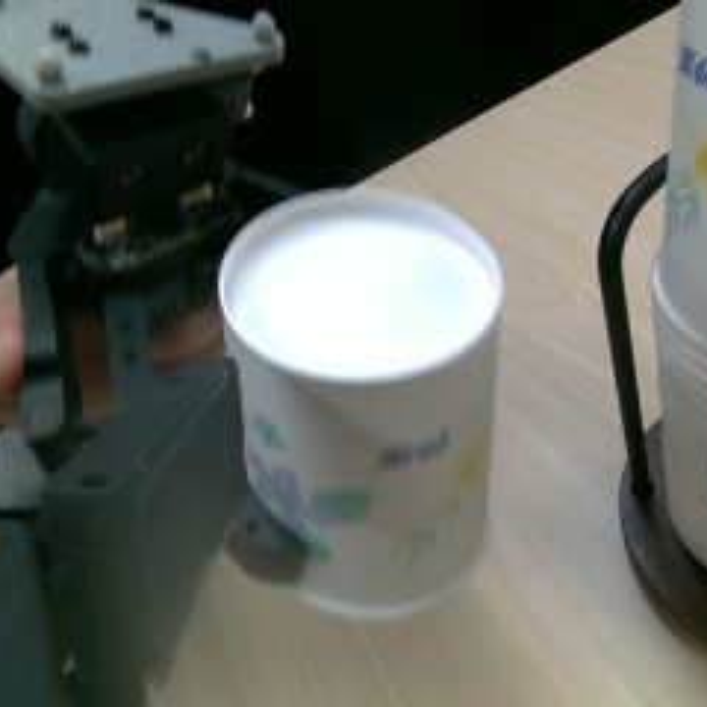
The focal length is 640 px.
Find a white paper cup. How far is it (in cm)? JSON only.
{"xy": [360, 275], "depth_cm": 12.6}
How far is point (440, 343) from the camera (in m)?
0.112
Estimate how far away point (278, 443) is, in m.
0.122
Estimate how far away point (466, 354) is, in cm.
11.2
